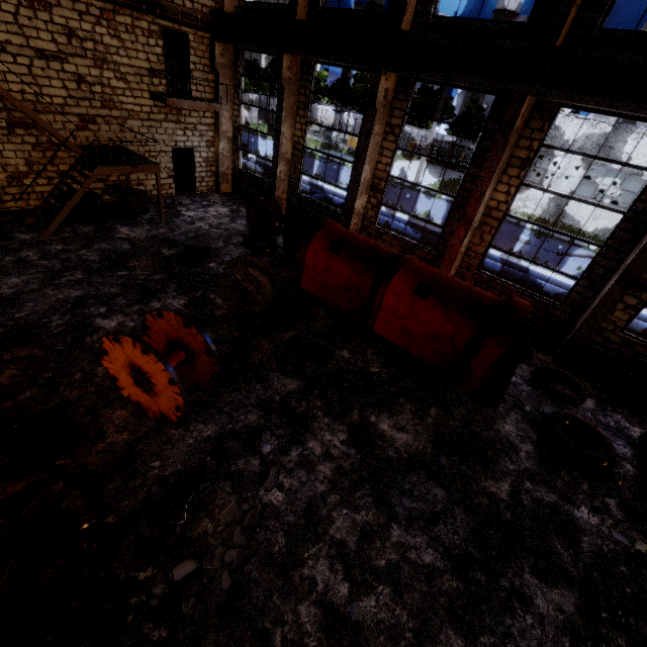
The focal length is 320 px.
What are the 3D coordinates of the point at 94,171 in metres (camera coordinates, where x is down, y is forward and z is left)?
(-5.17, 11.00, 7.79)

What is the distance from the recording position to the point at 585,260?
21844 millimetres

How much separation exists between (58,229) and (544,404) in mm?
16590

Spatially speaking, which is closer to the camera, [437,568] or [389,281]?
[437,568]

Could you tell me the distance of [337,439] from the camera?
682 cm

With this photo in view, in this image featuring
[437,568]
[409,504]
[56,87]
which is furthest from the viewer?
[56,87]

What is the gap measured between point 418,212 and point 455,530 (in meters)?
22.4

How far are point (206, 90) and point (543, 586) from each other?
2041 cm

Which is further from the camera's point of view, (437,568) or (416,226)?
(416,226)

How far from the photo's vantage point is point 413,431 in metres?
7.21

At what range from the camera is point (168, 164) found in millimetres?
15617

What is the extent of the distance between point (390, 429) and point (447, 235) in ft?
26.1

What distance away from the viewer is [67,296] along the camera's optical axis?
869 centimetres

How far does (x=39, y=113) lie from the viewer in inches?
452

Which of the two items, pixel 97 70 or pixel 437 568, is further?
pixel 97 70

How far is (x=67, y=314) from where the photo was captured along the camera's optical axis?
26.7 feet

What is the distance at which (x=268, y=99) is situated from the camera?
47.9m

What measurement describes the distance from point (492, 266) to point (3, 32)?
62.4 ft

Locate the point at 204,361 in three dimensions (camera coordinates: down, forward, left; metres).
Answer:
(0.73, 6.25, 2.30)

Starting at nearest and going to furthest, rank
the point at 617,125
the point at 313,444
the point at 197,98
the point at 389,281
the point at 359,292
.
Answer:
the point at 313,444, the point at 389,281, the point at 359,292, the point at 197,98, the point at 617,125

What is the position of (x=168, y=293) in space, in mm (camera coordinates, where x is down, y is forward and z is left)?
(-887, 9625, 4617)

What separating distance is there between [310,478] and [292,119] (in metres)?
14.4

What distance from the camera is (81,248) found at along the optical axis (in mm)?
10773
